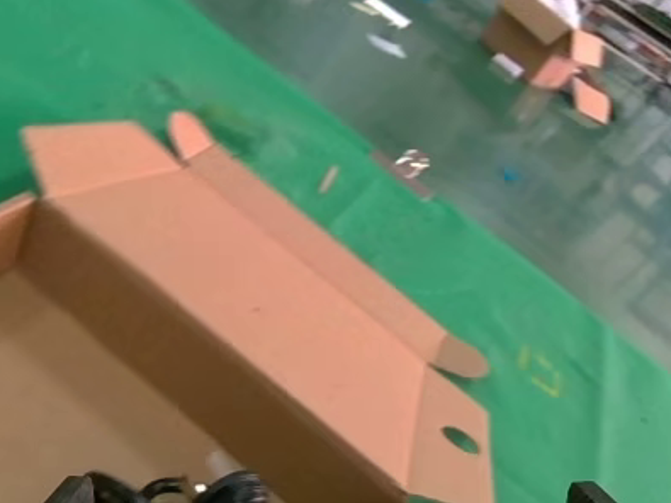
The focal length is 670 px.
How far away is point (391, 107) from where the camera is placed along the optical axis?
2840 mm

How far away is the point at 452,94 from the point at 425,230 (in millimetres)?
2906

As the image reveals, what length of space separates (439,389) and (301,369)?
0.132 meters

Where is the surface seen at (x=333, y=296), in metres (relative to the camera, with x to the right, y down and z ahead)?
(-0.002, 0.031, 0.472)

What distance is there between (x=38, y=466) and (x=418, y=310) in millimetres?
310

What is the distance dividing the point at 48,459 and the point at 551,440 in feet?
1.162

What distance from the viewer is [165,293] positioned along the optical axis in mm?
330

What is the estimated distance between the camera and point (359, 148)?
2.189ft

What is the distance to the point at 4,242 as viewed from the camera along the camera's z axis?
0.322 meters

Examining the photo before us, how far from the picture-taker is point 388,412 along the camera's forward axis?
15.03 inches

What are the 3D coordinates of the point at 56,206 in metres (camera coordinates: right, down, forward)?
(-0.141, -0.023, 0.327)

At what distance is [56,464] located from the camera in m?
0.293

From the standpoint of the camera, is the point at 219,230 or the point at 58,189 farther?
the point at 219,230

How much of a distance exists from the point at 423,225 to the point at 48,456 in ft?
1.356

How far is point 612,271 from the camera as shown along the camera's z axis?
291.3 cm

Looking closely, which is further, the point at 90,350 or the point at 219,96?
the point at 219,96

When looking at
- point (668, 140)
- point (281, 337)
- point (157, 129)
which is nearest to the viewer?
point (281, 337)

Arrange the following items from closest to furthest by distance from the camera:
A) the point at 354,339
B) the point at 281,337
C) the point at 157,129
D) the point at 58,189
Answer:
the point at 58,189
the point at 281,337
the point at 354,339
the point at 157,129

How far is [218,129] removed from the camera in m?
0.557

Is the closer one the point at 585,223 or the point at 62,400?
the point at 62,400

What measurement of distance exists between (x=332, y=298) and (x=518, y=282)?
24.9cm

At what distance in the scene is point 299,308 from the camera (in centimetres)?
42.0

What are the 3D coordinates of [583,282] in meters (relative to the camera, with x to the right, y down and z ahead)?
(0.965, 0.119, 2.677)
